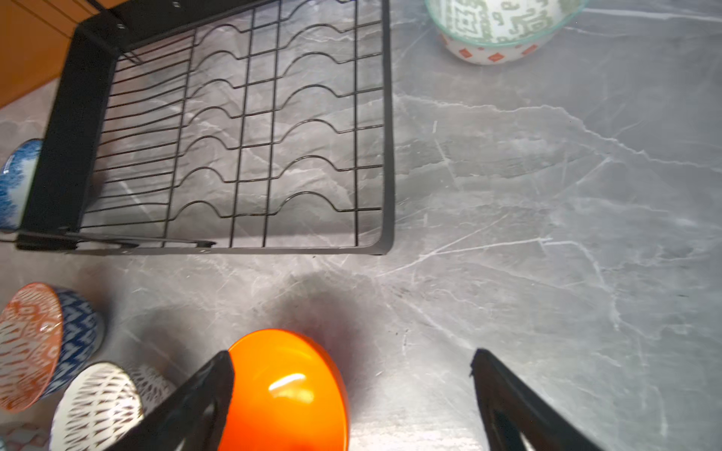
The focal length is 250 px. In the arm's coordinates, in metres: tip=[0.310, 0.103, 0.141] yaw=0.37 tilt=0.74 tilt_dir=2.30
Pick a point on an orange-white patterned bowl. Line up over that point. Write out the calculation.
Orange-white patterned bowl: at (51, 324)
Where the gripper would land: (397, 315)
Gap right in the image ≈ -0.331 m
Gap up in the image ≈ -0.012 m
Image right, in the arm's axes = (cos(yaw), sin(yaw)) = (cos(0.37), sin(0.37)) = (0.932, 0.362)
Image up, in the arm's axes = (-sin(yaw), cos(yaw)) = (-0.362, 0.932)
Move = gap right * image right + gap up * image up = -0.331 * (0.932, 0.362) + (-0.012) * (-0.362, 0.932) = (-0.304, -0.131) m
Goal = tip + move = (0.310, 0.103) + (-0.304, -0.131) = (0.006, -0.028) m
Length of the move = sqrt((-0.304)^2 + (-0.131)^2) = 0.331 m
Lined up to begin with (within 0.02 m)? 0.331 >= 0.02, so no
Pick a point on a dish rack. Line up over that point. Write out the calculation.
Dish rack: at (219, 141)
Where the gripper would land: (397, 315)
Gap right in the image ≈ -0.201 m
Gap up in the image ≈ 0.179 m
Image right, in the arm's axes = (cos(yaw), sin(yaw)) = (cos(0.37), sin(0.37)) = (0.932, 0.362)
Image up, in the arm's axes = (-sin(yaw), cos(yaw)) = (-0.362, 0.932)
Move = gap right * image right + gap up * image up = -0.201 * (0.932, 0.362) + 0.179 * (-0.362, 0.932) = (-0.252, 0.094) m
Goal = tip + move = (0.310, 0.103) + (-0.252, 0.094) = (0.058, 0.197) m
Length of the move = sqrt((-0.252)^2 + 0.094^2) = 0.269 m
Lined up to begin with (within 0.02 m)? 0.269 >= 0.02, so no
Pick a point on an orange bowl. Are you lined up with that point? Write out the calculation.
Orange bowl: at (287, 412)
Where the gripper would land: (397, 315)
Gap right in the image ≈ -0.095 m
Gap up in the image ≈ -0.076 m
Image right, in the arm's axes = (cos(yaw), sin(yaw)) = (cos(0.37), sin(0.37)) = (0.932, 0.362)
Image up, in the arm's axes = (-sin(yaw), cos(yaw)) = (-0.362, 0.932)
Move = gap right * image right + gap up * image up = -0.095 * (0.932, 0.362) + (-0.076) * (-0.362, 0.932) = (-0.061, -0.105) m
Goal = tip + move = (0.310, 0.103) + (-0.061, -0.105) = (0.249, -0.002) m
Length of the move = sqrt((-0.061)^2 + (-0.105)^2) = 0.121 m
Lined up (within 0.02 m)? 0.121 >= 0.02, so no
